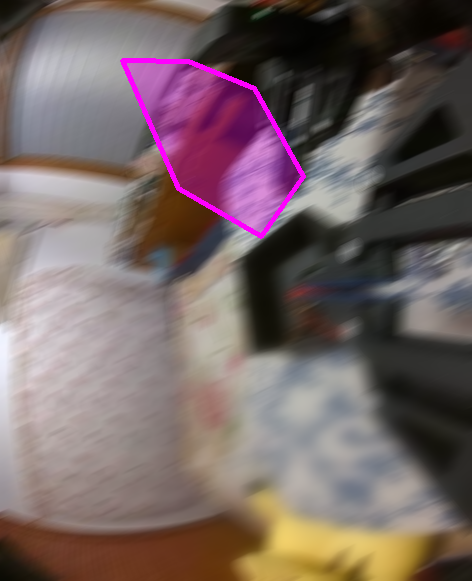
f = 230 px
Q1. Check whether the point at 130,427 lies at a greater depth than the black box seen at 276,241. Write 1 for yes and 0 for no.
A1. 1

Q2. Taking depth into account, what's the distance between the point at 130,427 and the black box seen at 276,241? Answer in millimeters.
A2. 1951 mm

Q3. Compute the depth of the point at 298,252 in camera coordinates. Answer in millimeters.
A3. 296 mm

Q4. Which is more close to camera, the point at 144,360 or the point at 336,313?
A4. the point at 336,313

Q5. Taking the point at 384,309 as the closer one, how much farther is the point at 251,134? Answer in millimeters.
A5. 1291 mm

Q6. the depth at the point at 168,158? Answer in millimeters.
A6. 1457 mm

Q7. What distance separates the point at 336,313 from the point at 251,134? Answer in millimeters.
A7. 1672 mm

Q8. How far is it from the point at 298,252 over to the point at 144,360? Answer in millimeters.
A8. 1934 mm

